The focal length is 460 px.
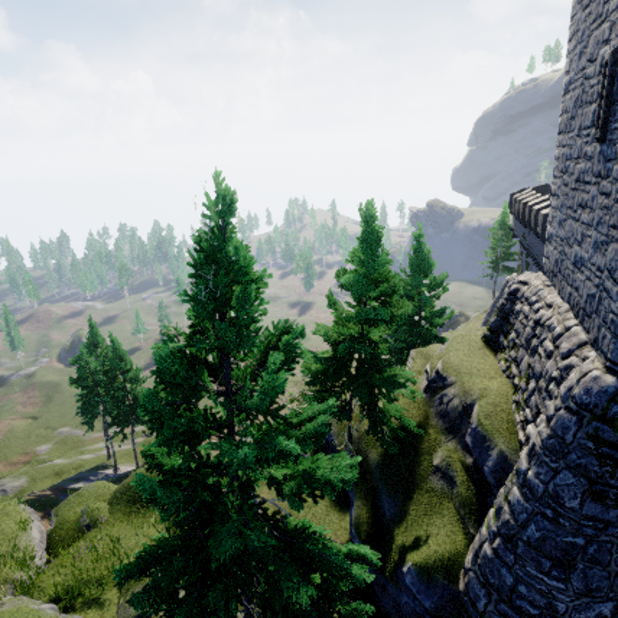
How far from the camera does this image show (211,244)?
327 inches

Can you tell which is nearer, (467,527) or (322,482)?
(322,482)

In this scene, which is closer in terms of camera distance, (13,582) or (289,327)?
(289,327)

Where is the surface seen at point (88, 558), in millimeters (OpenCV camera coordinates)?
(-8053, 9113, 15666)

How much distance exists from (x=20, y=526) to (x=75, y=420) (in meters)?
54.2

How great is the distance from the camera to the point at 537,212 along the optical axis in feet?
103

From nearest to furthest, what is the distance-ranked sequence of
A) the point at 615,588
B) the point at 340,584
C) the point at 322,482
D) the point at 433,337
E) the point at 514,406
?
the point at 322,482 → the point at 340,584 → the point at 615,588 → the point at 514,406 → the point at 433,337

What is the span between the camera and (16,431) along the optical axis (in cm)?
6210

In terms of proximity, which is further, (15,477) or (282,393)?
(15,477)

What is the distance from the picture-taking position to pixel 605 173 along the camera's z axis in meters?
12.0

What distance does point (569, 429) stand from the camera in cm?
1075

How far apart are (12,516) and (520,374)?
65.6 feet

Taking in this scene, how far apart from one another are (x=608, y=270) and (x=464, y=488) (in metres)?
7.72

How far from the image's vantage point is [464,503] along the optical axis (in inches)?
575

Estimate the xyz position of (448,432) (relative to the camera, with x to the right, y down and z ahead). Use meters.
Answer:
(4.91, 4.48, 17.01)

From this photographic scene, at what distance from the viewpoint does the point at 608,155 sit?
11.9 meters

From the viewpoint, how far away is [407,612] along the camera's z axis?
13.2 meters

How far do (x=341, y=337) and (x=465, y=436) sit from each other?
541 centimetres

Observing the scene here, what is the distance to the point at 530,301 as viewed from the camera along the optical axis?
17.2 m

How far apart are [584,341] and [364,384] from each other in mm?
6355

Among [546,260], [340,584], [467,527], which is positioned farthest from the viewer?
[546,260]

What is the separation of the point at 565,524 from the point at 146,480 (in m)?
9.08

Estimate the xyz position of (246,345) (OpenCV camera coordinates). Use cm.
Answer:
(-115, 68, 818)
